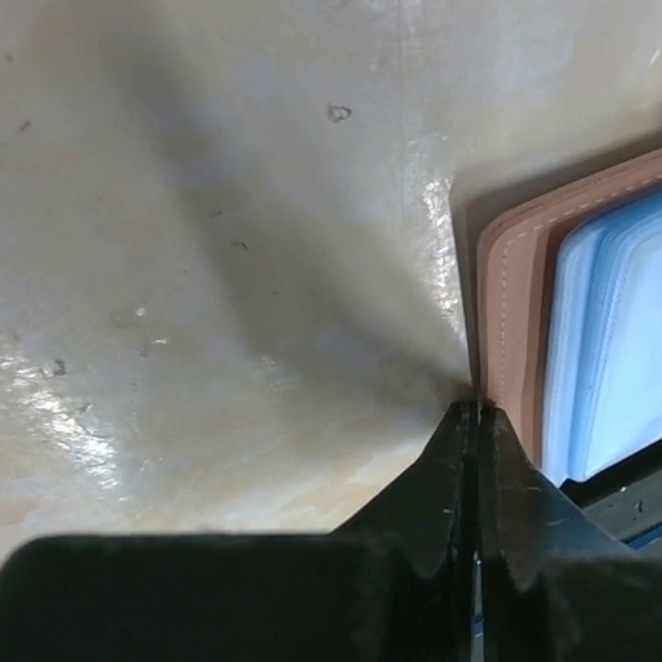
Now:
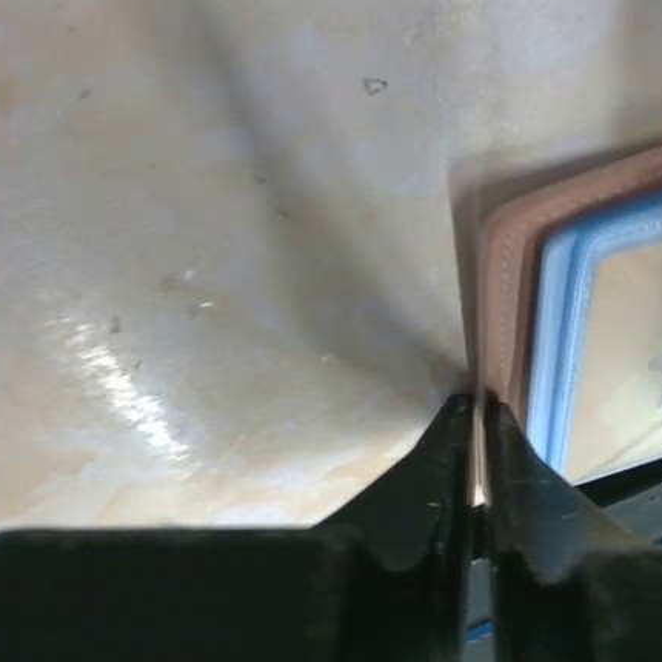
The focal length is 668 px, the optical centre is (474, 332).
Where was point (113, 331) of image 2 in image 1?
[57, 373]
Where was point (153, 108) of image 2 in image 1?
[101, 140]
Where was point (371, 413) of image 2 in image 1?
[336, 439]
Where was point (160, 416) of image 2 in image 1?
[110, 458]
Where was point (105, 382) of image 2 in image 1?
[49, 426]
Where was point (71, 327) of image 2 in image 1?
[11, 371]
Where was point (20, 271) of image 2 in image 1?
out of view
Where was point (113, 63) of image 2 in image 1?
[56, 94]
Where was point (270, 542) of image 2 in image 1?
on the gripper
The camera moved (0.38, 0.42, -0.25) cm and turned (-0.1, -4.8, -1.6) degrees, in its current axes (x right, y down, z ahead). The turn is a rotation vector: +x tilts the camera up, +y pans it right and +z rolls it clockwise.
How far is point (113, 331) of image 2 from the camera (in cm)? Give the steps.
Match in image 1: (57, 373)
Lens distortion: small
With the camera's turn undone = (57, 373) rotated by (0.1, 4.8, 1.6) degrees = (130, 360)
Parallax in y = 360 - 331 = 29 px
Pixels from centre = 360 - 332 = 28 px
Depth = (focal length * move down - pixels from centre * move ahead) / parallax = (668 * 0.42 - 28 * (-0.25)) / 29 = (280.56 - (-7)) / 29 = 287.56 / 29 = 9.9 cm
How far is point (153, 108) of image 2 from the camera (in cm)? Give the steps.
Match in image 1: (101, 140)
Lens distortion: small
With the camera's turn undone = (101, 140) rotated by (0.1, 4.8, 1.6) degrees = (176, 138)
Parallax in y = 138 - 108 = 30 px
Pixels from centre = 138 - 332 = -194 px
Depth = (focal length * move down - pixels from centre * move ahead) / parallax = (668 * 0.42 - (-194) * (-0.25)) / 30 = (280.56 - 48.5) / 30 = 232.06 / 30 = 7.7 cm
